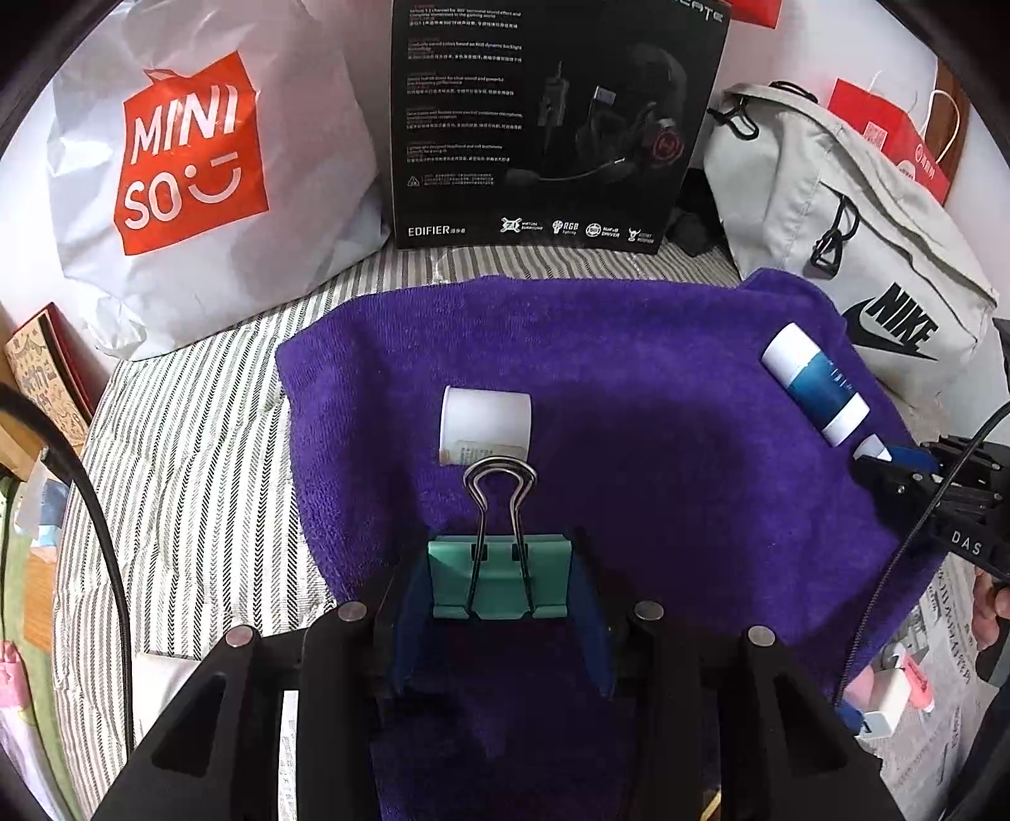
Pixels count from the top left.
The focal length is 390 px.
Confirm or deny: the small white cylinder is wider than 5cm.
Answer:
no
please estimate depth for the purple towel
Use centimeters.
Answer:
17.4
I'd like the distance from the camera to the teal binder clip. Use centimeters.
Answer:
10.6
Which is the far one, the black headset box or the small white cylinder?
Answer:
black headset box
